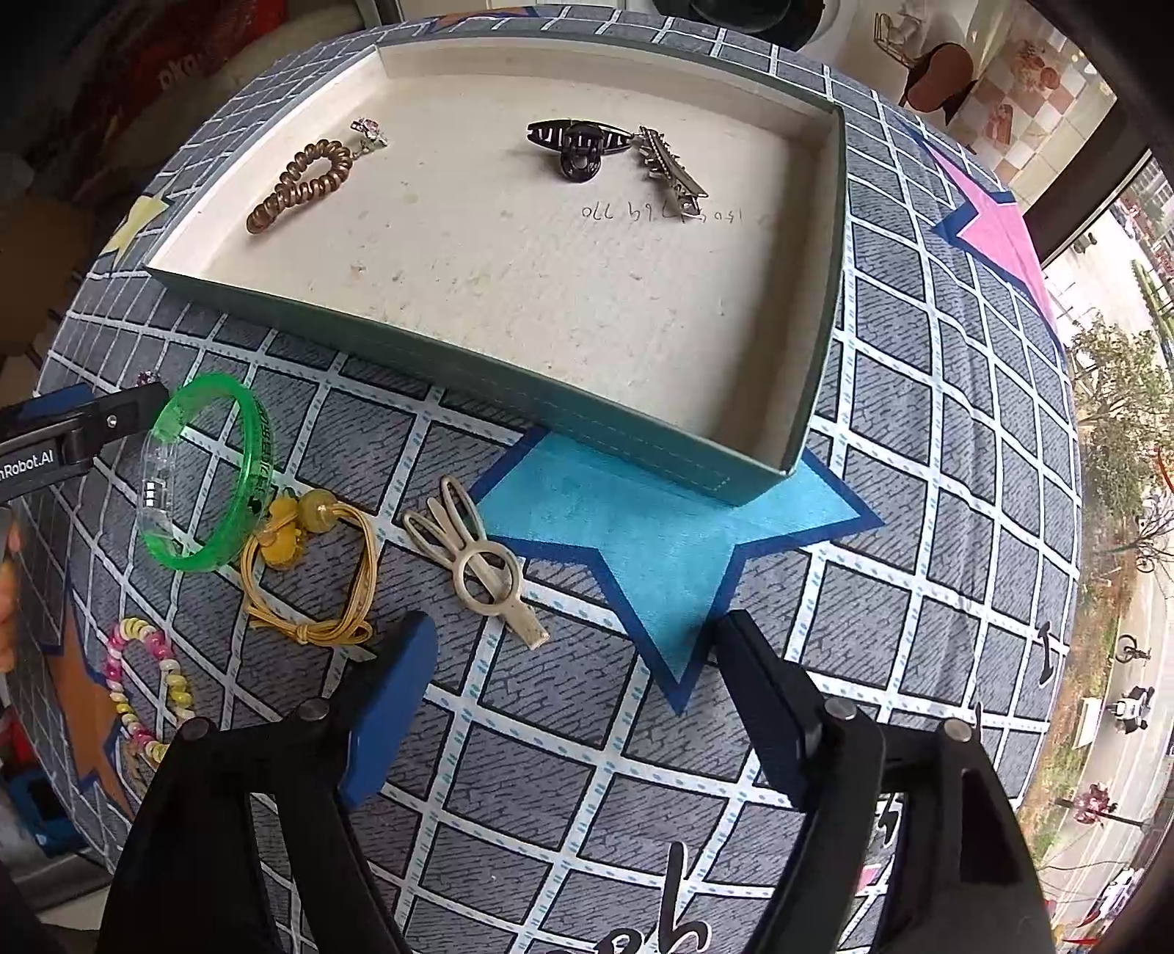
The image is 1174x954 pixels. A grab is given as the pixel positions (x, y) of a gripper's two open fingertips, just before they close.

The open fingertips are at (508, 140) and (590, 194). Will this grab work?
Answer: No

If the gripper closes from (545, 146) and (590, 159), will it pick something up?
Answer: No

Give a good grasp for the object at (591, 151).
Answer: [[506, 131], [641, 183]]

